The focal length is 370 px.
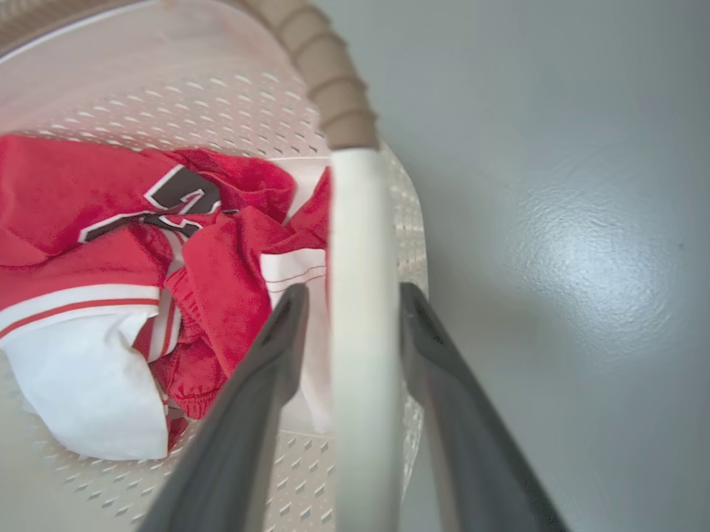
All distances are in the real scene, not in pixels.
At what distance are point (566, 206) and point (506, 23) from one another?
0.10m

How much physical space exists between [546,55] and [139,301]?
0.25m

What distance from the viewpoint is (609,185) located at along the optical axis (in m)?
0.18

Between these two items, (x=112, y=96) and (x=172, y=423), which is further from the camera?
(x=172, y=423)

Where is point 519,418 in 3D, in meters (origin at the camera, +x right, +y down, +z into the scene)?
(0.093, 0.087, 0.208)

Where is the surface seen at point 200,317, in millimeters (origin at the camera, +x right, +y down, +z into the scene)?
(-81, 27, 186)

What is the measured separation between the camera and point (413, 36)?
8.31 inches

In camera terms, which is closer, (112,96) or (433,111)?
(112,96)

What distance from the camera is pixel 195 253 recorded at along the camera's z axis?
7.03 inches

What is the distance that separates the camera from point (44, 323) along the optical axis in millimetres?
188

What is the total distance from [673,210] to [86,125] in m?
0.30

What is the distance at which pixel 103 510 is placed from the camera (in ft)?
0.65

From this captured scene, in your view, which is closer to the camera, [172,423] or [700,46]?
[700,46]

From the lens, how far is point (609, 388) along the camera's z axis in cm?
19.1

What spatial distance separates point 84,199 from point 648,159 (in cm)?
28.7

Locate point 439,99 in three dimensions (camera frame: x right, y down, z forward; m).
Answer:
(0.049, -0.096, 0.210)

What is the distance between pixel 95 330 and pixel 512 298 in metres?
0.23

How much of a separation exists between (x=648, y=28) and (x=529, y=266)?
0.13 metres

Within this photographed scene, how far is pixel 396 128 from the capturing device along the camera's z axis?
0.22m

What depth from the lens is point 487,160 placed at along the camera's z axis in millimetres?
204

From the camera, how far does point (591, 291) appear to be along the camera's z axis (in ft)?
0.62
